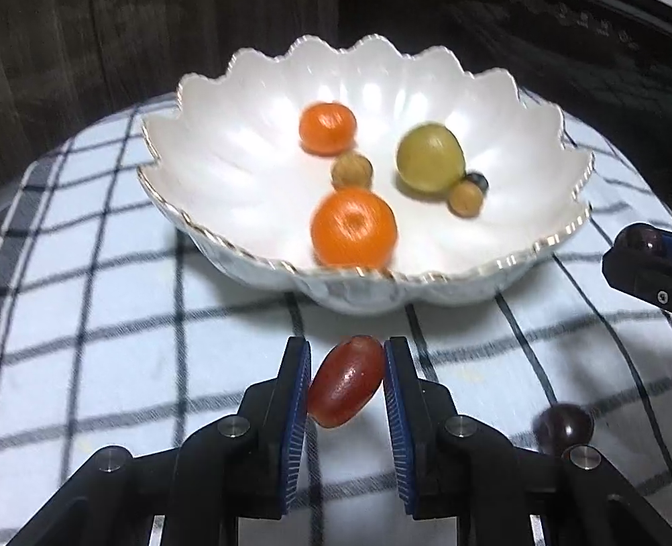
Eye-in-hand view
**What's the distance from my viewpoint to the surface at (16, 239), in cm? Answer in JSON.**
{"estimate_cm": 23.9}

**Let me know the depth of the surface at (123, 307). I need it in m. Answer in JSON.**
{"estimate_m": 0.215}

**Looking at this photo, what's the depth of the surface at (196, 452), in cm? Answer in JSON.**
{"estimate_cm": 6.8}

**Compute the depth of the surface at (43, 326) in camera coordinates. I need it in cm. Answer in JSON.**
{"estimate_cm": 19.9}

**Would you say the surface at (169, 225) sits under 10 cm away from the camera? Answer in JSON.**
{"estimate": false}

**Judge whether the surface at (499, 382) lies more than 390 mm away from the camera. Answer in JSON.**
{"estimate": false}

